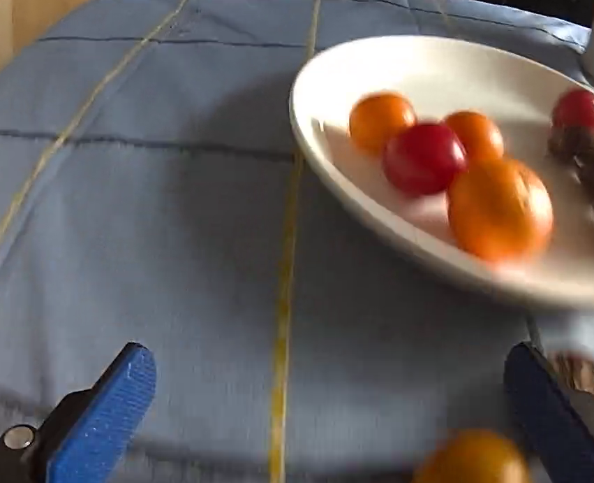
Find the distance between the point at (414, 77) and the camera.
28.9 cm.

Would the point at (486, 254) be more than 10 cm from the camera in this shot?
Yep.

Out of the point at (236, 132) and the point at (377, 389), which one is the farther away?
The point at (236, 132).

I need to know if the point at (7, 216) is closer than 50 cm to the camera.
Yep.

